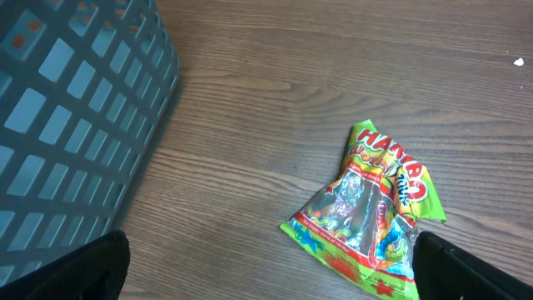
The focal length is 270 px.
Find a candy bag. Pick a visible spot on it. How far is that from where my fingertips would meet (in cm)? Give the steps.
Where the fingertips would meet: pixel (264, 246), depth ≈ 9.5 cm
Candy bag: pixel (352, 226), depth ≈ 26.5 cm
Ahead = object depth − fingertip depth = 26.5 − 9.5 = 17.0 cm
Right of the fingertips ≈ 8.5 cm
Down from the fingertips ≈ 4.0 cm
Straight-line distance = √(ahead² + right² + down²) = √(17.0² + 8.5² + 4.0²) = 19.4 cm
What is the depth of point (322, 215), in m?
0.276
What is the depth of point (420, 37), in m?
0.366
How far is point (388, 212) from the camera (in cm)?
26.4
